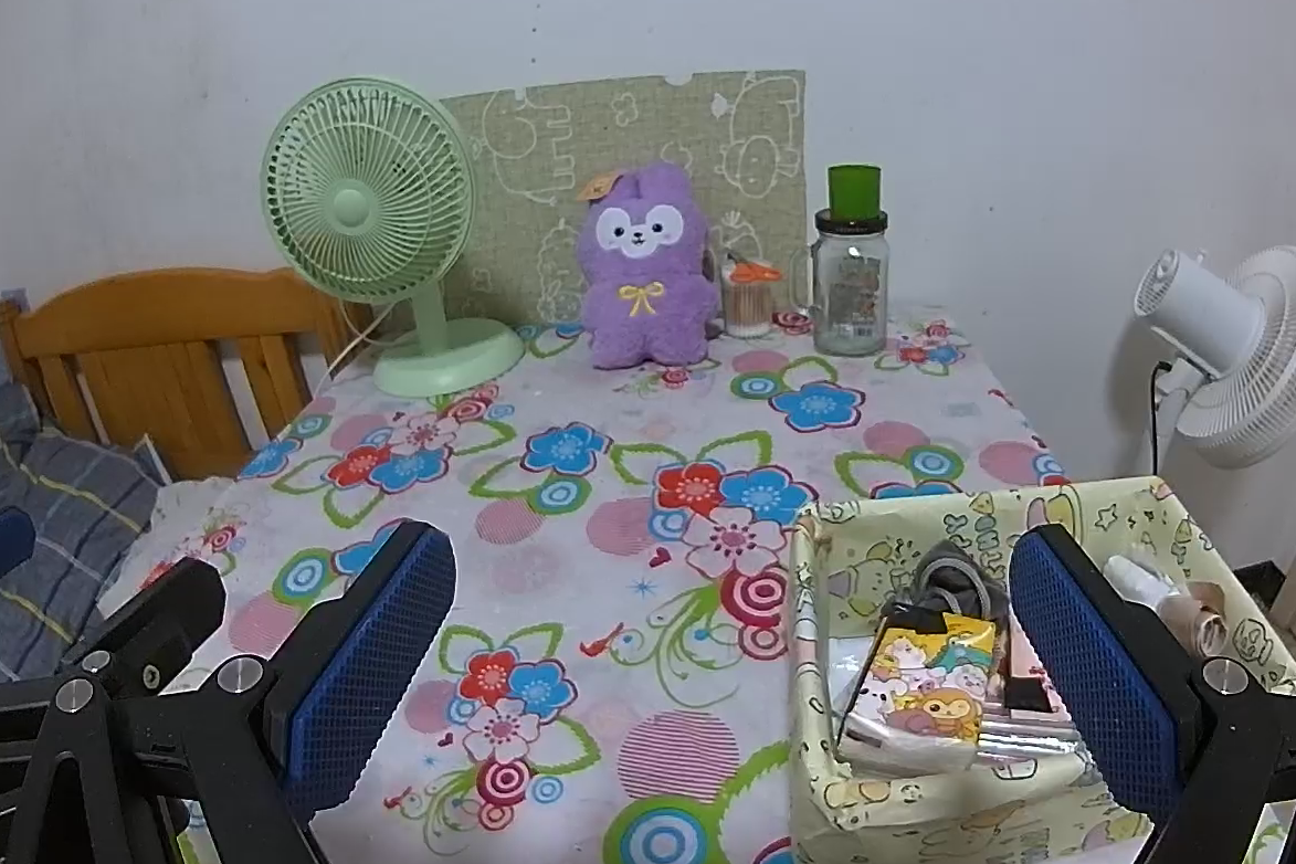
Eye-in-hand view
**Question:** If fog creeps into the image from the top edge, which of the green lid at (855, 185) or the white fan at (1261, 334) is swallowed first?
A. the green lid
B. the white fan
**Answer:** A

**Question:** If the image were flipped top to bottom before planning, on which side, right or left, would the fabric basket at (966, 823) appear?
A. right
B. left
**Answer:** A

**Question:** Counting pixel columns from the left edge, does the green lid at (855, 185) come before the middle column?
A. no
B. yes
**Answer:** A

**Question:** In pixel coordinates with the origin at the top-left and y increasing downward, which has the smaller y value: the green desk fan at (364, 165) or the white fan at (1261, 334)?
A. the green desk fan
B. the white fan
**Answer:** A

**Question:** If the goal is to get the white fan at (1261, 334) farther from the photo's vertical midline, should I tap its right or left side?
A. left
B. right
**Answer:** A

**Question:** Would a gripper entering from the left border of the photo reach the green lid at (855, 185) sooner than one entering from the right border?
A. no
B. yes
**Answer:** A

